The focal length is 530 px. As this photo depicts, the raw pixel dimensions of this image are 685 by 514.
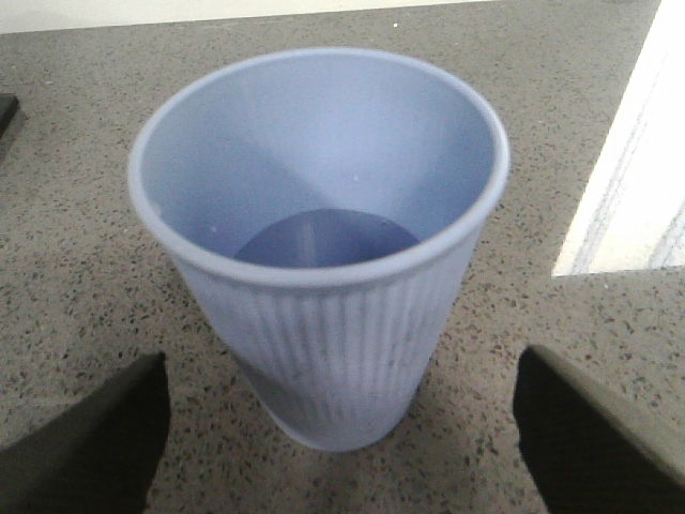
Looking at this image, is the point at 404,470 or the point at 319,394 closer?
the point at 319,394

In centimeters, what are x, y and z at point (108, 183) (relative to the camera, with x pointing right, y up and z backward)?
(-12.1, 3.2, -27.8)

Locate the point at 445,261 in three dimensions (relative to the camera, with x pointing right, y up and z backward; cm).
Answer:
(2.0, -0.3, -10.0)

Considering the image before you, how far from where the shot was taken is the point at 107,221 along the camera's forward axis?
25.8 cm

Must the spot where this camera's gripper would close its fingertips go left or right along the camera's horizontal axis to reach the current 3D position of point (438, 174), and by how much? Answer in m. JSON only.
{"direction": "right", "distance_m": 0.024}

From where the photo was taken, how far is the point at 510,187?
0.266 m

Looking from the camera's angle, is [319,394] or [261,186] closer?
[319,394]

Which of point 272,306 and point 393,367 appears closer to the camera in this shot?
point 272,306

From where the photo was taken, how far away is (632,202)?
0.842 ft

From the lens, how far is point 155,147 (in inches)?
4.76

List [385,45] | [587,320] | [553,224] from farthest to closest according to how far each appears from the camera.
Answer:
[385,45]
[553,224]
[587,320]

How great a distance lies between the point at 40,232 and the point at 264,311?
200 mm

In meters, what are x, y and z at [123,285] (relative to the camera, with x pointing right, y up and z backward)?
(-0.093, -0.018, -0.230)

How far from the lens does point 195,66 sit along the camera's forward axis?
0.359 m

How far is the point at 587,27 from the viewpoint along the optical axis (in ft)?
1.261

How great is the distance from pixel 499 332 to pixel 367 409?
0.083 meters

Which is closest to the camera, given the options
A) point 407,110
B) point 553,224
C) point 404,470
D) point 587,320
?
point 407,110

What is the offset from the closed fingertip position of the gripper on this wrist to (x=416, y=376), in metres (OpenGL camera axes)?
(0.019, -0.006, -0.036)

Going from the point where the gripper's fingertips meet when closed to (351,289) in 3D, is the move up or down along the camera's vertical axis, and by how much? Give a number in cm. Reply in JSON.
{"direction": "up", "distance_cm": 2.4}

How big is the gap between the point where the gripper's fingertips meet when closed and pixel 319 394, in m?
0.019

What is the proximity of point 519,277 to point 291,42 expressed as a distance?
0.808 feet

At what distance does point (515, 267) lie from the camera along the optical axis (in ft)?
0.754

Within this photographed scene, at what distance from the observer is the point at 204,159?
0.454ft

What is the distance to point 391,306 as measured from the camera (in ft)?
0.339

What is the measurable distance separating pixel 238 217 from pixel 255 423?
7.5 cm

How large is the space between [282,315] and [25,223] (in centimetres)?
21.3
